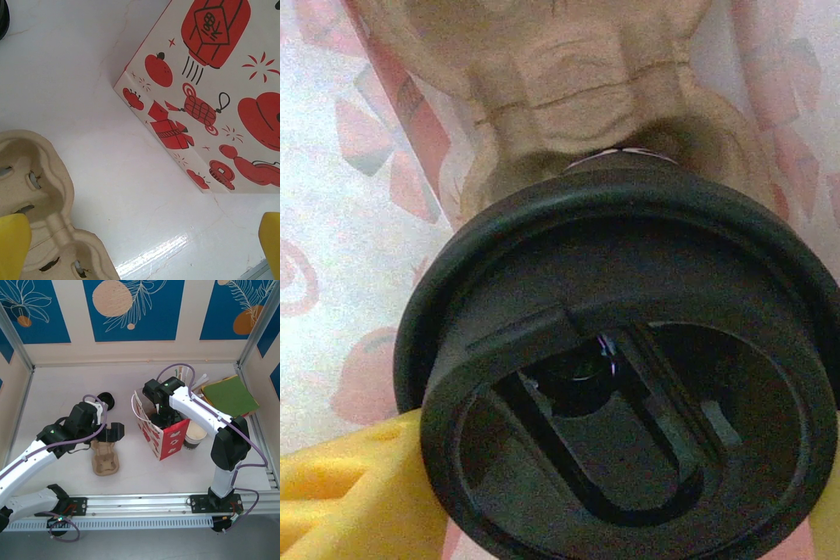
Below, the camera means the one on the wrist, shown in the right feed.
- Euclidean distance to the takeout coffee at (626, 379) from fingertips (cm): 2
